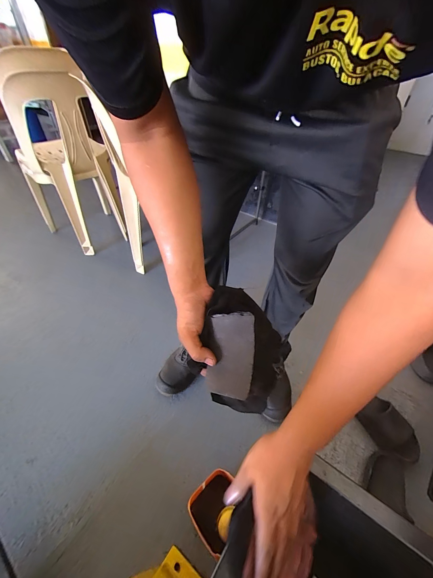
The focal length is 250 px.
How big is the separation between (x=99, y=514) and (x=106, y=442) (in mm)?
160

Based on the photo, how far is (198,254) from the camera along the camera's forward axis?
15.61 inches

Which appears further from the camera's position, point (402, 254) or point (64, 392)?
point (64, 392)

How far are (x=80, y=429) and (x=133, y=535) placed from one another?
0.329 meters

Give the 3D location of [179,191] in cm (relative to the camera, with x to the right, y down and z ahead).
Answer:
(-5.5, -14.4, 36.5)

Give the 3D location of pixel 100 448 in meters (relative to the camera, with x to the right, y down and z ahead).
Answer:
(-0.337, 0.465, 0.718)

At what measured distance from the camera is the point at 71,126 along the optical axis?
100.0 centimetres

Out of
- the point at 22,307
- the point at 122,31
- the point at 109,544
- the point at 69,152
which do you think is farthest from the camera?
the point at 22,307

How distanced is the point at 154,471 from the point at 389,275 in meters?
0.750

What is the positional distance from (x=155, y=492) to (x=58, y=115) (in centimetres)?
131.5

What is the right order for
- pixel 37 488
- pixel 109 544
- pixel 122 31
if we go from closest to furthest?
1. pixel 122 31
2. pixel 109 544
3. pixel 37 488

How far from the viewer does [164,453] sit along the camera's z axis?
70.4 centimetres

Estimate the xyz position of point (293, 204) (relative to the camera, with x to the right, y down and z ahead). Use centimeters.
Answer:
(16.2, -17.8, 52.0)

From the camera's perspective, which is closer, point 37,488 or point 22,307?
point 37,488

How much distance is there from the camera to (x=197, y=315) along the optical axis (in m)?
0.363

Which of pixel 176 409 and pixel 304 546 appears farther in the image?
pixel 176 409

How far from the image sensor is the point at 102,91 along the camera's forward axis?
27.5cm

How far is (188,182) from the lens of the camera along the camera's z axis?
372 mm

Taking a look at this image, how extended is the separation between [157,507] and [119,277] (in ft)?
3.207

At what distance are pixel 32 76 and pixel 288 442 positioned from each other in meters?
1.384

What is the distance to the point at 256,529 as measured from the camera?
0.305 metres

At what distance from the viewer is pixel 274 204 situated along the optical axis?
1542mm

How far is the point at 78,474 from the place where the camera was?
0.673 meters
